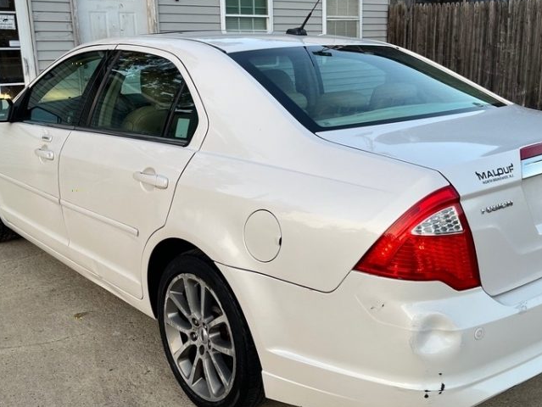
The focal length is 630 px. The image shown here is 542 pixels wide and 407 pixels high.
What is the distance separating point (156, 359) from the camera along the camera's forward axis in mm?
3317

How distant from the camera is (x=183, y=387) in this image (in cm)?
290

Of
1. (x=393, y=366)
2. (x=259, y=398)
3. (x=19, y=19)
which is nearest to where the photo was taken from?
(x=393, y=366)

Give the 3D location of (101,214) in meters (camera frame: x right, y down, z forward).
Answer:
(-0.86, 0.06, 3.24)

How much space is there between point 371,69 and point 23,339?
2372mm

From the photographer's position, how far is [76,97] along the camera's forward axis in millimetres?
3734

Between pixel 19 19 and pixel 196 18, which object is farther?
pixel 196 18

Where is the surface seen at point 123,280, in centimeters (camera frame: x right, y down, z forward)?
(-74, 38, 320)

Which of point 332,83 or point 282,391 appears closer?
point 282,391

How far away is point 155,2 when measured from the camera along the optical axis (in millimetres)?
9277

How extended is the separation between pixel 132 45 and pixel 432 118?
5.49 ft

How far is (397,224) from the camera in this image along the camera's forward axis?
197cm

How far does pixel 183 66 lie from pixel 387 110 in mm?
971

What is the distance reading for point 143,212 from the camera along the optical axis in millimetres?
2913

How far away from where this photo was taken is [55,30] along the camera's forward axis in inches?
333

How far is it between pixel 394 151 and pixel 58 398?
194 cm

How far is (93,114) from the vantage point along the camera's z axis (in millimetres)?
3484

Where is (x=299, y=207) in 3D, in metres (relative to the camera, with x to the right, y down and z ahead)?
(0.10, 0.01, 2.20)

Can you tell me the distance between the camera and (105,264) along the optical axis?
3325 millimetres

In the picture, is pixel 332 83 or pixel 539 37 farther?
pixel 539 37

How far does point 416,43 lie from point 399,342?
1102cm

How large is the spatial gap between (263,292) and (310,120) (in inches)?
27.7

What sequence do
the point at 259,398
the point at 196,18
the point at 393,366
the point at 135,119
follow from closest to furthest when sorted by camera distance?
1. the point at 393,366
2. the point at 259,398
3. the point at 135,119
4. the point at 196,18
